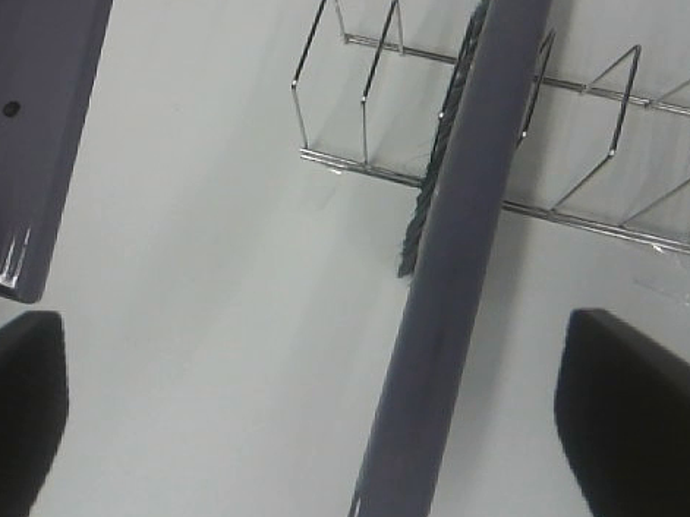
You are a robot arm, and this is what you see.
- the brush handle @ 394,489 axial distance ahead of gripper: 4 inches
- the brush handle @ 394,489 left or right of hand: right
- fingers-to-brush handle @ 394,489 vertical offset, gripper frame: down 5 inches
